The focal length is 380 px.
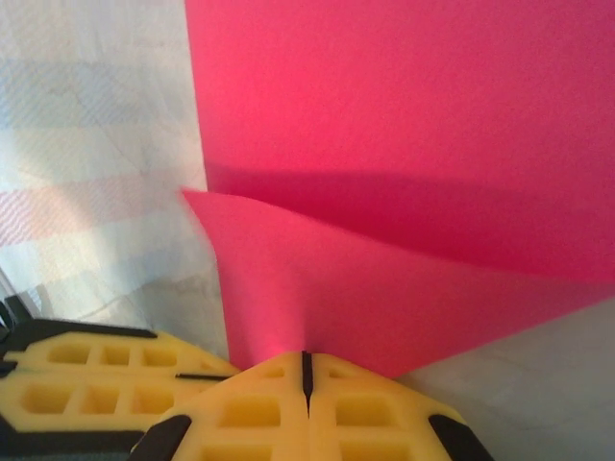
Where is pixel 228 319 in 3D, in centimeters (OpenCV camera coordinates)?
(-2.3, 2.7, 11.6)

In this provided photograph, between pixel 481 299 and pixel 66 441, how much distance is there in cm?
8.8

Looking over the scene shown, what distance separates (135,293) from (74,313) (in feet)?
0.384

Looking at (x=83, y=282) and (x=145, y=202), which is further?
(x=83, y=282)

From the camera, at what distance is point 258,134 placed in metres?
0.087

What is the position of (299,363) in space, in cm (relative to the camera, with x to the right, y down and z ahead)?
(-0.1, 2.9, 8.2)

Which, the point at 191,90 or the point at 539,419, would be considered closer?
the point at 539,419

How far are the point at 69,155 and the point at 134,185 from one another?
0.206 ft

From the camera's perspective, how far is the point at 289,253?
8.7 cm

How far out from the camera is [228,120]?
0.093m

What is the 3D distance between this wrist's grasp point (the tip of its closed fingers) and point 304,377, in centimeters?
1.8

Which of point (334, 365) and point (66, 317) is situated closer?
point (334, 365)

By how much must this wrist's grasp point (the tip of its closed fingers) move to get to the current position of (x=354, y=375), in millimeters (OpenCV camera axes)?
(9, -6, -16)

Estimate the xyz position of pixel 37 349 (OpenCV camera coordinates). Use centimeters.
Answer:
(-7.3, 3.2, 10.3)

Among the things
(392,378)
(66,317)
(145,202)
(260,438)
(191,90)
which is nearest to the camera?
(260,438)

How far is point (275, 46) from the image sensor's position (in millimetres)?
77

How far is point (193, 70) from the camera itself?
0.317 ft

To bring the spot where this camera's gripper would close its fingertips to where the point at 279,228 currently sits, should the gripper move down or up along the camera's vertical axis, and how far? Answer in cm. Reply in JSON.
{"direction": "up", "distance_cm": 3.6}

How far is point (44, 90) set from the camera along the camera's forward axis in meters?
0.174

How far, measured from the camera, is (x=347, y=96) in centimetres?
6.9

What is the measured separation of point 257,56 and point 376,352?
68 mm

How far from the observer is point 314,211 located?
82 millimetres

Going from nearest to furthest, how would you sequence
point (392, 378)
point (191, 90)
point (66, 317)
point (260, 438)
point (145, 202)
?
point (260, 438), point (392, 378), point (191, 90), point (145, 202), point (66, 317)

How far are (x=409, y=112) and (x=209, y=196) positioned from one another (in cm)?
5.8

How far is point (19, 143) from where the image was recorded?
0.744ft

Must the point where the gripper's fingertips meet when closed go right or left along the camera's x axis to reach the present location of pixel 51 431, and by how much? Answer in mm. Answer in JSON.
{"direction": "left", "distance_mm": 56}
